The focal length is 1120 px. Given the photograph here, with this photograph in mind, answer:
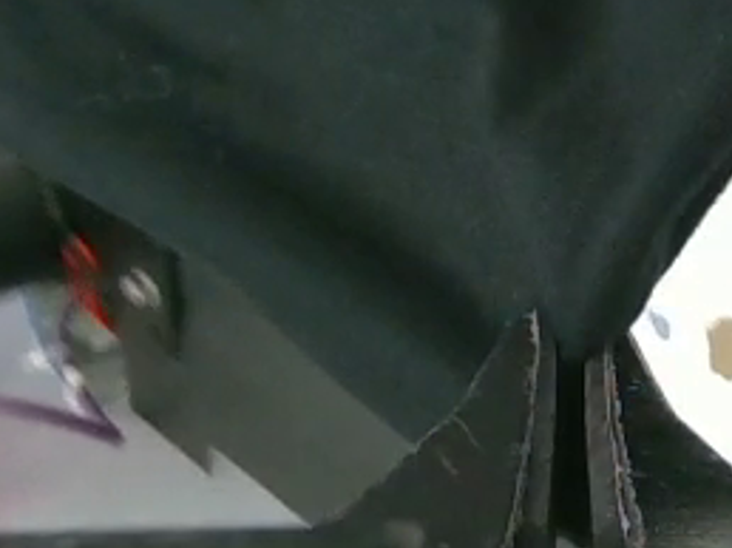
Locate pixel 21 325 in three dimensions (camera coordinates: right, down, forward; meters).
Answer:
(-0.175, 0.026, 0.626)

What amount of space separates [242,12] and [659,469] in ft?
0.51

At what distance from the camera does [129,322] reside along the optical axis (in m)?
0.52

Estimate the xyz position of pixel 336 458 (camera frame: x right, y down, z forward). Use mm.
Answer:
(-9, 67, 422)

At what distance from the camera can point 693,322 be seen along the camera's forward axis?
0.904ft

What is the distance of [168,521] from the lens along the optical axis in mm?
557

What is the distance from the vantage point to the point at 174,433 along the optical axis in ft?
1.72

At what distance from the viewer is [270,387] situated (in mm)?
445

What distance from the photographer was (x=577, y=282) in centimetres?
13.7

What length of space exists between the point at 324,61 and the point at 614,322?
99mm

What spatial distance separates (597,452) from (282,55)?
137 millimetres

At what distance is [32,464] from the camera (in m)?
0.68

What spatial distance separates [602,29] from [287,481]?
299mm

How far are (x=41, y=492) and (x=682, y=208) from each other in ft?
1.97

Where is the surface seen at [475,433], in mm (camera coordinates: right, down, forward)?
(10, 14, 102)

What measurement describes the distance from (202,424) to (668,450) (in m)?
0.42

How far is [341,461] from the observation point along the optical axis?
1.379 feet

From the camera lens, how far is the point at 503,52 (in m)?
0.20
